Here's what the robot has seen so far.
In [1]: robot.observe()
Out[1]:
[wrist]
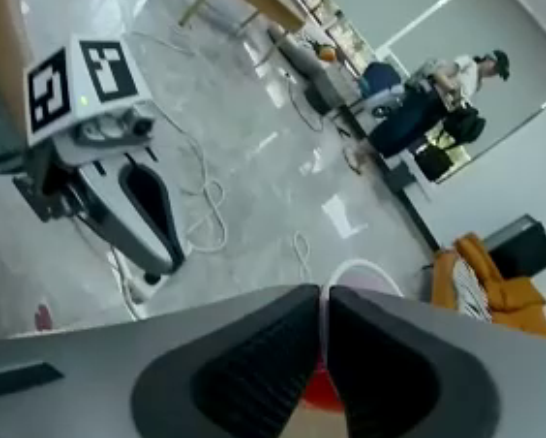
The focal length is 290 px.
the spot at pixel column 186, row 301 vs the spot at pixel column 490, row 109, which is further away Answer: spot at pixel column 490, row 109
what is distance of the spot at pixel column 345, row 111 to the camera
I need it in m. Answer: 3.23
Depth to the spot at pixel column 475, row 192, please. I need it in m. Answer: 2.78
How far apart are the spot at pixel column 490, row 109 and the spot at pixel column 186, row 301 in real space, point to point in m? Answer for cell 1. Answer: 3.52
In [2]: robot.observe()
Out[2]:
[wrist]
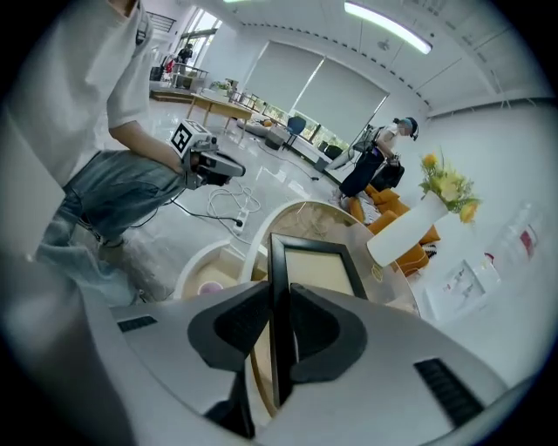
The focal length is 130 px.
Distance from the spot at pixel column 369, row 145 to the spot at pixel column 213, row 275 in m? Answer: 1.83
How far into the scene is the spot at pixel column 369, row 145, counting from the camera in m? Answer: 1.24
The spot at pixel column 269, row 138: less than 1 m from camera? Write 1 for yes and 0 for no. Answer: 0
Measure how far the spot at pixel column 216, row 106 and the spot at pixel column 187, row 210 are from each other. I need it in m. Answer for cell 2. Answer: 1.34
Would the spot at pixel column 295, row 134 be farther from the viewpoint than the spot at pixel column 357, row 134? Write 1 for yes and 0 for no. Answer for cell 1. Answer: 0
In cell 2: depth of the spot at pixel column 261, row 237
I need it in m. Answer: 0.18
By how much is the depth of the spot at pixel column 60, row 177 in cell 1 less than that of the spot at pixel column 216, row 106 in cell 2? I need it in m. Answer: 0.93
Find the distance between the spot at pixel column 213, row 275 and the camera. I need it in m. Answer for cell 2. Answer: 0.42
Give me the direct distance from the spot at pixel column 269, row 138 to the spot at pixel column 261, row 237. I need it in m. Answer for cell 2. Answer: 2.64
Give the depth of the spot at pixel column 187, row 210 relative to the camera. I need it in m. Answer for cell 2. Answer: 0.64
